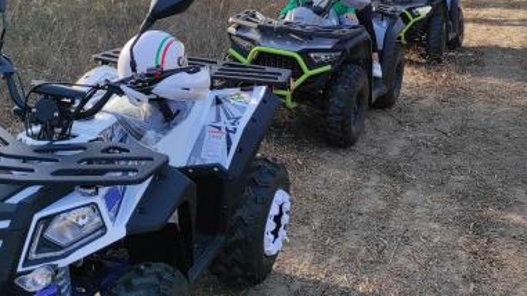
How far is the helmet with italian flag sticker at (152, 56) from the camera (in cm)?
287.1
